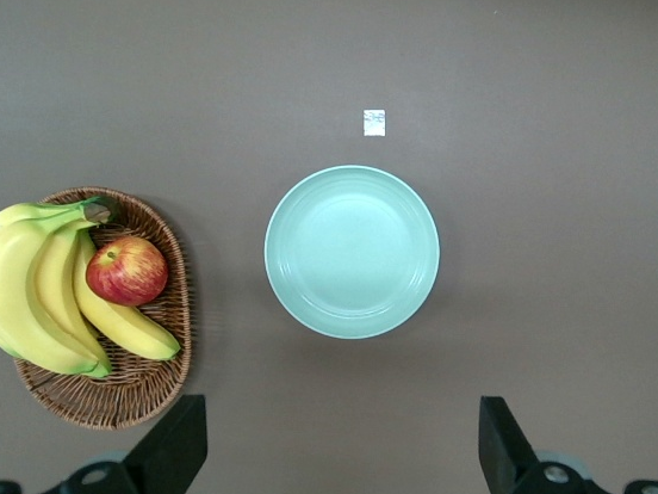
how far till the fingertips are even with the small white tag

38.7 cm

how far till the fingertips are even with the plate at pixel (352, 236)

38.2 cm

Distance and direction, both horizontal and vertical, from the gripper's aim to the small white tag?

Right by 1.0 cm, then up by 16.0 cm

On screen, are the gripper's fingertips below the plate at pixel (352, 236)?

Yes

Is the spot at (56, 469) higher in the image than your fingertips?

No

